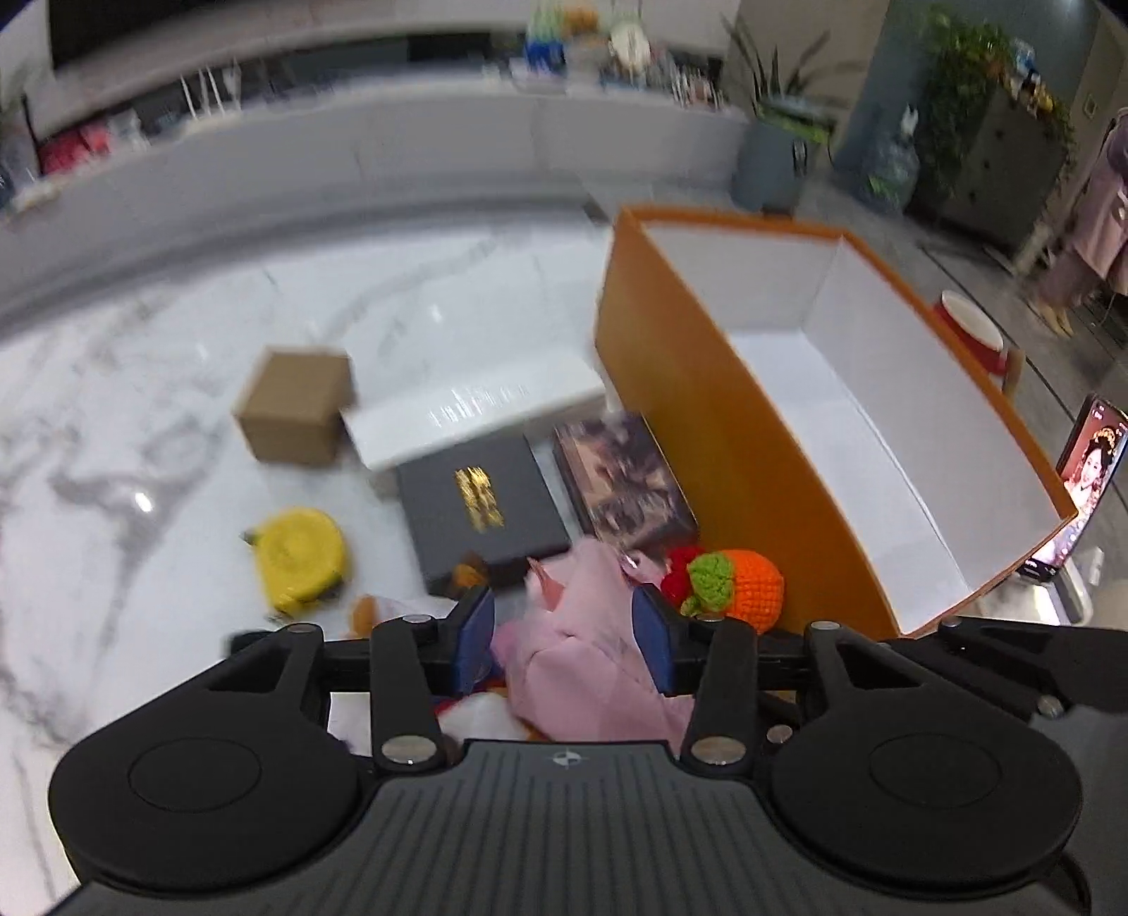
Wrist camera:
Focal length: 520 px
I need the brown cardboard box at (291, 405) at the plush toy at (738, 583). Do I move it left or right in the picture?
Right.
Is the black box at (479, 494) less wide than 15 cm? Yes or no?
Yes.
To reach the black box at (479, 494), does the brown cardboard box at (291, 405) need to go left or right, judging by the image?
Right.
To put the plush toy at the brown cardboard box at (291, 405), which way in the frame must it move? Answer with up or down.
Up.
